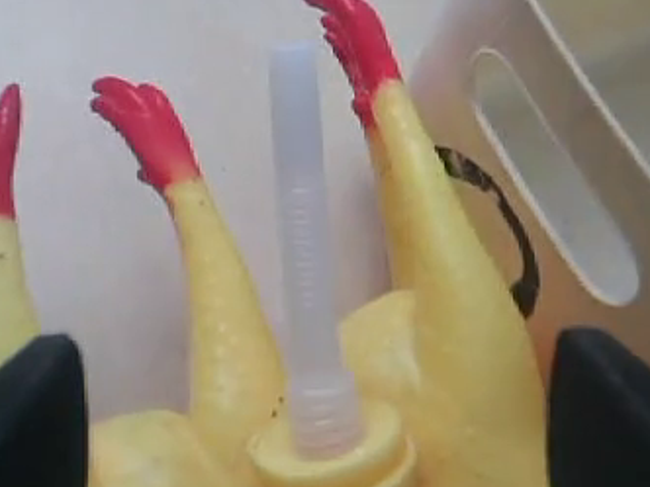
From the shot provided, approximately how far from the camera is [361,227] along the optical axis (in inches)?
14.47

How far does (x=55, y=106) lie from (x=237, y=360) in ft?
0.482

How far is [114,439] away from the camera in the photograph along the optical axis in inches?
9.77

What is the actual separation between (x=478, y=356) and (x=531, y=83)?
0.074m

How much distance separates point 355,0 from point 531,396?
0.127m

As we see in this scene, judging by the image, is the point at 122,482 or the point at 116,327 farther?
the point at 116,327

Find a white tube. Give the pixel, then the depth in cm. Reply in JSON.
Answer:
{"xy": [300, 223], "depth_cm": 23.0}

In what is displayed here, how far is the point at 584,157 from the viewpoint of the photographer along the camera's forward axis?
24.8cm

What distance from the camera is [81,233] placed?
0.339m

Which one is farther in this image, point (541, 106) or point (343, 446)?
point (541, 106)

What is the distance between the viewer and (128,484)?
0.775ft

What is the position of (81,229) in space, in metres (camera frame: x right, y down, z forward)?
(-0.086, -0.005, 0.340)

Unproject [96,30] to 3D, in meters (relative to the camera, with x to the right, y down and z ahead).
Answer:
(-0.090, -0.084, 0.376)

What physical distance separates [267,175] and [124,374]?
93 mm

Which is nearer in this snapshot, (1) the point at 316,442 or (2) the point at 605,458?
(2) the point at 605,458

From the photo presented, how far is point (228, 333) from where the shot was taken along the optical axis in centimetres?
26.5

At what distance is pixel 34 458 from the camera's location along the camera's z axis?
3.92 inches

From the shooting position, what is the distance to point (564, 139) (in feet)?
0.830
